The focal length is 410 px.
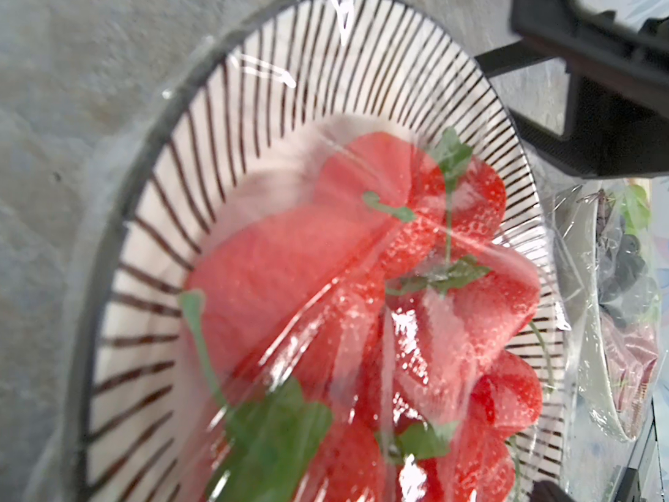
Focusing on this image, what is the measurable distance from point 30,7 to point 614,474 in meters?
0.533

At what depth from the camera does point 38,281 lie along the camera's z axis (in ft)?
0.275

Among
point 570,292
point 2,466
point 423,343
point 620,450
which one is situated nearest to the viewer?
point 2,466

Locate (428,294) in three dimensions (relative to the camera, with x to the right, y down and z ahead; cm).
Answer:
(2.6, 1.1, 11.1)

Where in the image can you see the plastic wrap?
(352,334)

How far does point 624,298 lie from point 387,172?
24.4 centimetres

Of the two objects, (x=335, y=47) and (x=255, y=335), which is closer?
(x=255, y=335)

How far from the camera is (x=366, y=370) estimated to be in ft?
0.311

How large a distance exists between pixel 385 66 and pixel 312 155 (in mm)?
38

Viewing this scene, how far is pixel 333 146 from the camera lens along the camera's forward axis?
11.4cm

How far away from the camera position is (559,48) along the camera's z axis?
10.0 cm

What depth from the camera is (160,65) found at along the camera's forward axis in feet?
0.346

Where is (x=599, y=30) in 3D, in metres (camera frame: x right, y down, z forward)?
(0.065, -0.050, 0.098)

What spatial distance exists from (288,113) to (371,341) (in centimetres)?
5.7

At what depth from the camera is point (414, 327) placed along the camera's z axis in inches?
4.18

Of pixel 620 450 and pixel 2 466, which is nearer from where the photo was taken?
pixel 2 466

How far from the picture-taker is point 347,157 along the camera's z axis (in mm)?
114

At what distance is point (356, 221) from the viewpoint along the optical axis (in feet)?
0.337
